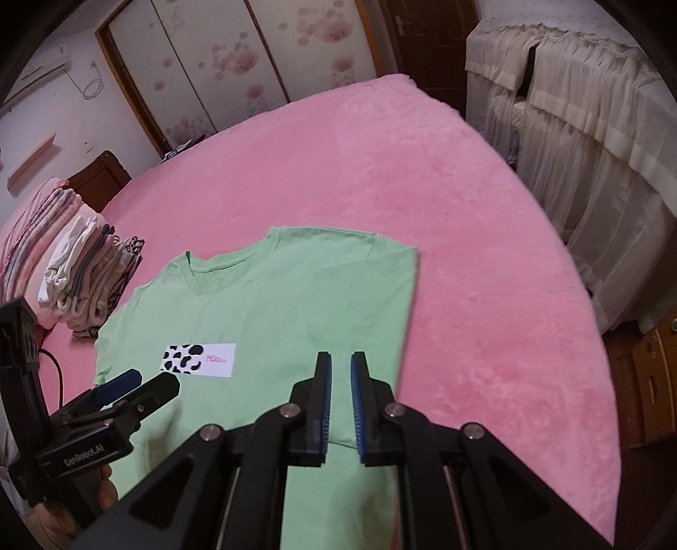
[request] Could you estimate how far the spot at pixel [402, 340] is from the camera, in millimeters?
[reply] 202
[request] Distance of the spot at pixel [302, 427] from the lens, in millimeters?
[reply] 72
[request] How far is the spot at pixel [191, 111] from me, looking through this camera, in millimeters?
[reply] 1561
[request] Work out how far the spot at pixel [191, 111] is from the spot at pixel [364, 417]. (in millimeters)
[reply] 2530
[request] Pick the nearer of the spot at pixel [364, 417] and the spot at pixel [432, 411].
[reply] spot at pixel [364, 417]
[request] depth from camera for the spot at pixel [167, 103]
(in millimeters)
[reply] 1443
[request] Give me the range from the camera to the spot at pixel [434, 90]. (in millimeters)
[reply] 1820
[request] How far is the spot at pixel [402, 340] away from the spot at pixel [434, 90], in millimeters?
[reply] 2714
